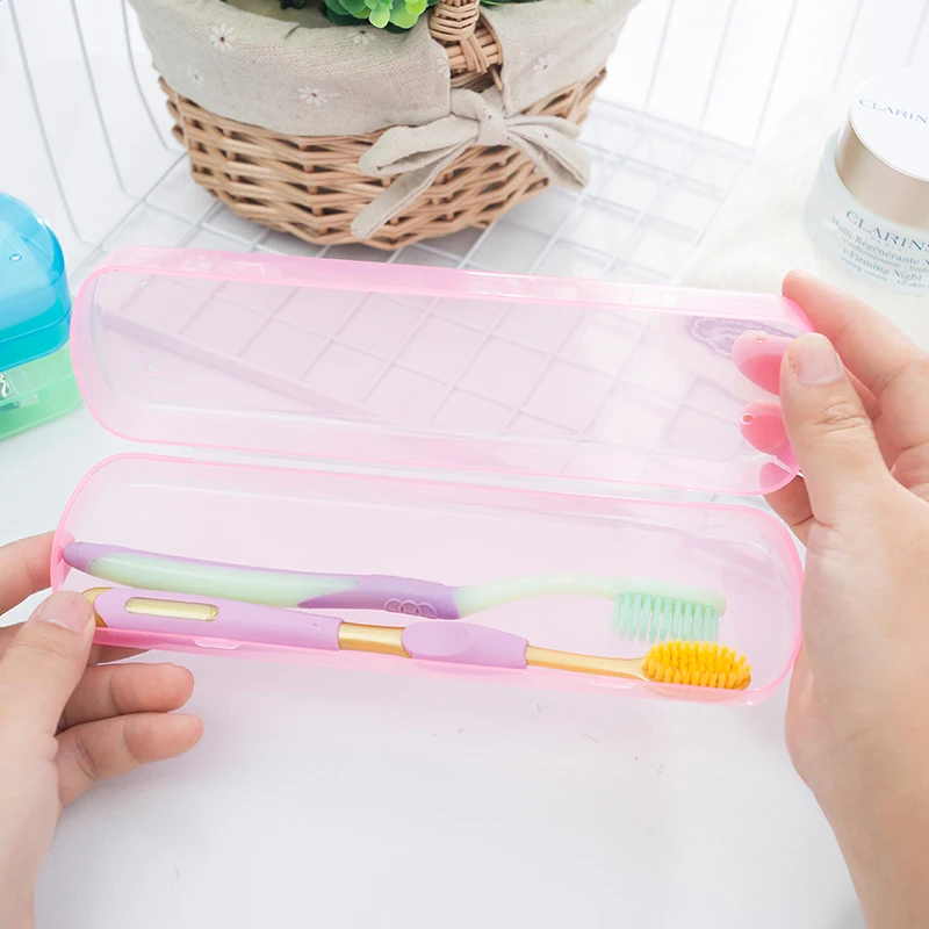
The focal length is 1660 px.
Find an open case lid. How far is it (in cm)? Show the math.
Location: (426, 369)
Endpoints: (72, 335), (769, 398)
Size in pixels = √((769 - 72)² + (398 - 335)²) = 700 px
Actual size ≈ 21.1 cm
Distance = focal length · actual size / size in pixels = 1660 · 21.1 / 700 = 50.0 cm
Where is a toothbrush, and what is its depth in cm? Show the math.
Location: (404, 639)
Endpoints: (93, 606), (748, 676)
Size in pixels = √((748 - 93)² + (676 - 606)²) = 659 px
Actual size ≈ 17.8 cm
Distance = focal length · actual size / size in pixels = 1660 · 17.8 / 659 = 44.8 cm
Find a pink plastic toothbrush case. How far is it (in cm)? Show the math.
Location: (436, 445)
Endpoints: (81, 387), (778, 485)
Size in pixels = √((778 - 81)² + (485 - 387)²) = 704 px
Actual size ≈ 21.1 cm
Distance = focal length · actual size / size in pixels = 1660 · 21.1 / 704 = 49.8 cm
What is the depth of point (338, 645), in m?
0.450
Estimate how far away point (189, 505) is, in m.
0.498
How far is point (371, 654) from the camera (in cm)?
45.1
